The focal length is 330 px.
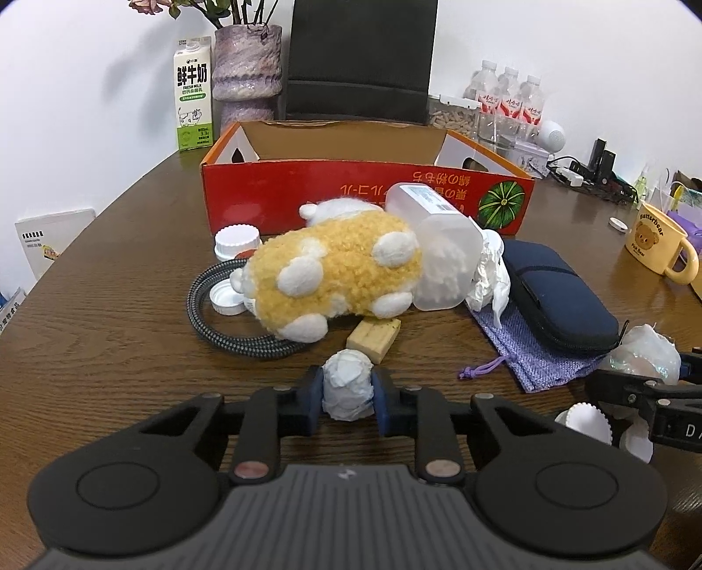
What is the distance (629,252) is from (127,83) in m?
1.053

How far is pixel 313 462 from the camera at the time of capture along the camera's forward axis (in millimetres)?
140

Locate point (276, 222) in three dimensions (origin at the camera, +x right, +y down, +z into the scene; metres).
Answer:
(-0.065, -0.064, 0.287)

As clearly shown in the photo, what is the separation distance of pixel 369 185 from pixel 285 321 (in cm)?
16.3

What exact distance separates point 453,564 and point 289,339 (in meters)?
0.147

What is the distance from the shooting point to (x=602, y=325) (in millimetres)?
166

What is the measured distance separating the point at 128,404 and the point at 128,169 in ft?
2.496

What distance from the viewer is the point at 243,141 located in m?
0.396

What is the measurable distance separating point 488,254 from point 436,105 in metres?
0.469

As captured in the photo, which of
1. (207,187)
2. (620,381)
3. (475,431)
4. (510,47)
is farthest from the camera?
(510,47)

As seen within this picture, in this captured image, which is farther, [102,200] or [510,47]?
[102,200]

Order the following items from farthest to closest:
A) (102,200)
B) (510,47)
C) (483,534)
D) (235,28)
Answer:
(102,200) → (510,47) → (235,28) → (483,534)

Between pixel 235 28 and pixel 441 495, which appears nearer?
pixel 441 495

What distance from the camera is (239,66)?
445 millimetres

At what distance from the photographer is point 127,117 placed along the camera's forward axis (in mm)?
565

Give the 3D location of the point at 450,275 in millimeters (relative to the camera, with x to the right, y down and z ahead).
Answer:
(68, -12, 210)

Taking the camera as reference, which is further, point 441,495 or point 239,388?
point 239,388

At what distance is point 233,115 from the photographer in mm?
517

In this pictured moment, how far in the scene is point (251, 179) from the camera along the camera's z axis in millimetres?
254

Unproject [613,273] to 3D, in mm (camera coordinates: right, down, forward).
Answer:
(325, -24, 304)

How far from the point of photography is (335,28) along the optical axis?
0.432 m

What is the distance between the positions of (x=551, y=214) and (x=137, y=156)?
34.63 inches

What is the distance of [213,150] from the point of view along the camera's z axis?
0.883 ft
